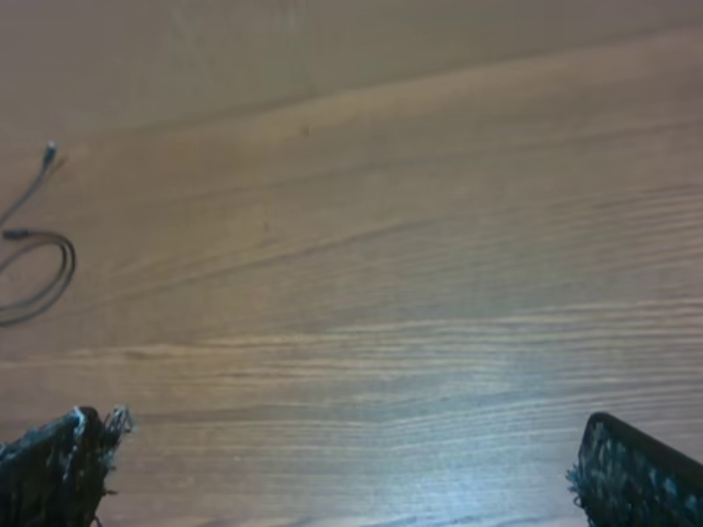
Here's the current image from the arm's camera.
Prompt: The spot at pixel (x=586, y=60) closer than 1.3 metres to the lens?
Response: yes

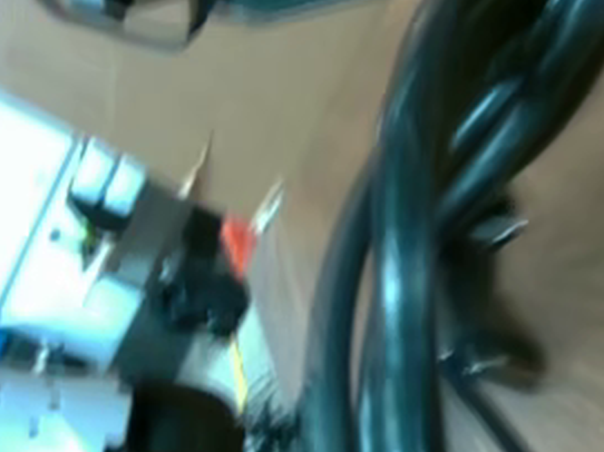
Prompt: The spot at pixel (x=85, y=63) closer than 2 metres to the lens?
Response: yes

